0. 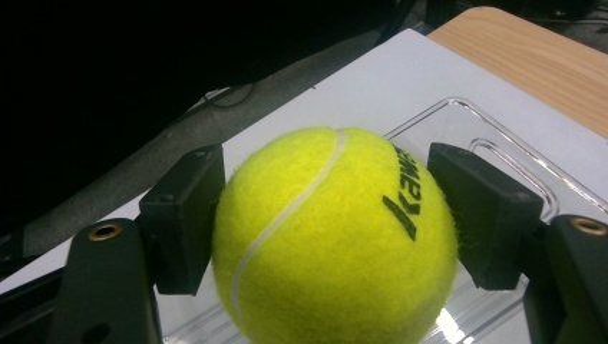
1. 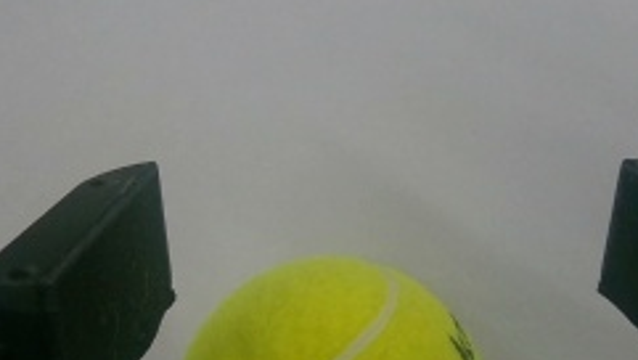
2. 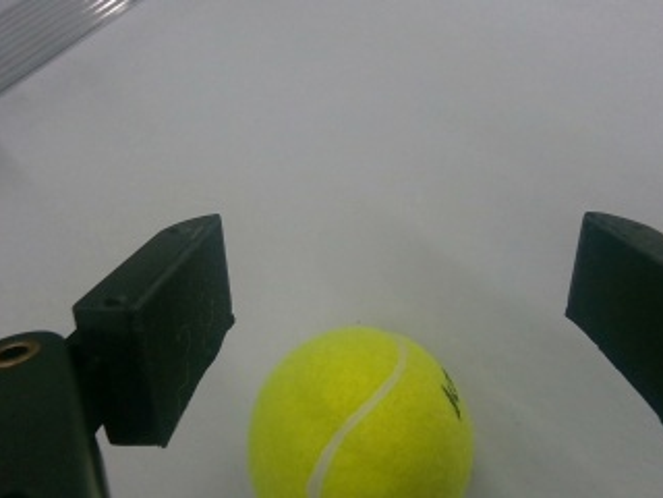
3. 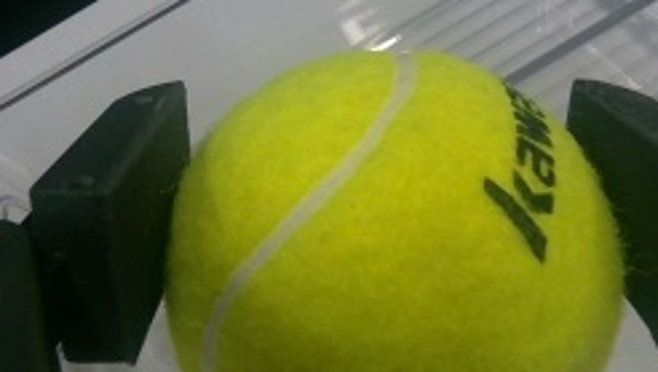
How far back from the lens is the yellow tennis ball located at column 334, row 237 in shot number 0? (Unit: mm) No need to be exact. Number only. 65
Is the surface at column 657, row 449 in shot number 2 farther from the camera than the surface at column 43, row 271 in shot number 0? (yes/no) no
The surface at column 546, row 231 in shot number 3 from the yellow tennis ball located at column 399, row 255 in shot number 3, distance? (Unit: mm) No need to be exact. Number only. 19
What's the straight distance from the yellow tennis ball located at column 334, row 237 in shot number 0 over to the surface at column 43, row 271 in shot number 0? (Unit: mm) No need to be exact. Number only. 309
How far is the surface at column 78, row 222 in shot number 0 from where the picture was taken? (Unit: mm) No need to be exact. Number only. 1110
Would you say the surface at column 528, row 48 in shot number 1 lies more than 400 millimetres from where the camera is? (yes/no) no
